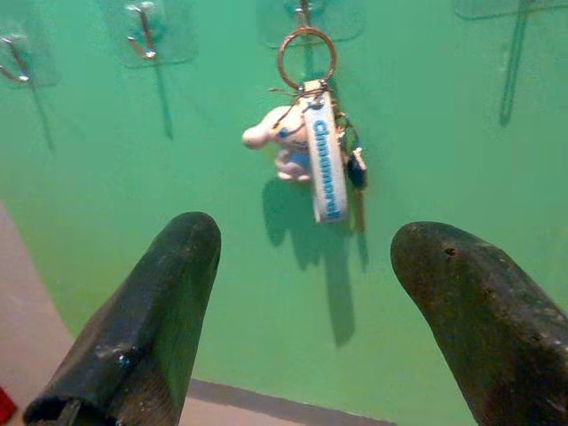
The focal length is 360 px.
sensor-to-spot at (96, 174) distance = 24.5 cm
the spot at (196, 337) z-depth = 8.1 cm
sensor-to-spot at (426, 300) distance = 8.8 cm
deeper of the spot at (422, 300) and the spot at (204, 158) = the spot at (204, 158)
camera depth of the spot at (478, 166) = 16.4 cm
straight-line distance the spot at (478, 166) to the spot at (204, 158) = 14.5 cm
